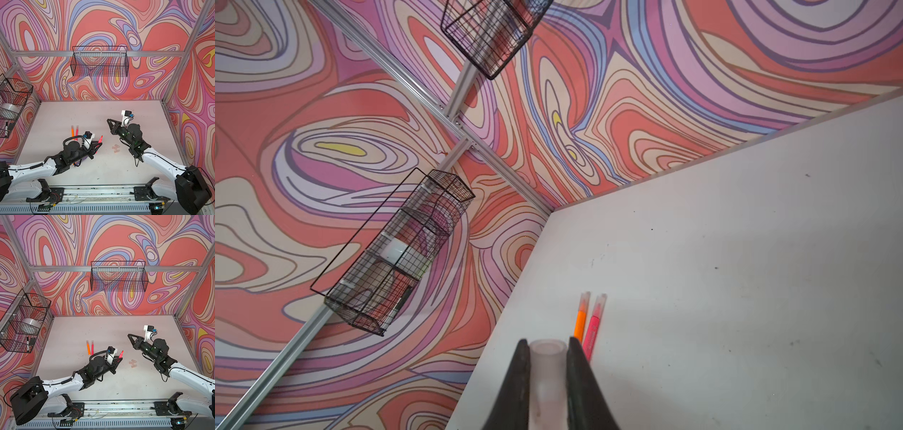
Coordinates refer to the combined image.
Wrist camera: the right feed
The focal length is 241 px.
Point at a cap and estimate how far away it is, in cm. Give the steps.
Pixel: (547, 375)
Edge pixels: (530, 384), (565, 384)
Size in the image = 565 - 530 = 35 px
Actual size: about 1.0 cm
Distance from the camera = focal length * actual size / size in the image = 241 * 1.0 / 35 = 6.9 cm
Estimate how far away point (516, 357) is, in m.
0.079
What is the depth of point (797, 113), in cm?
38.4
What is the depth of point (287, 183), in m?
0.548
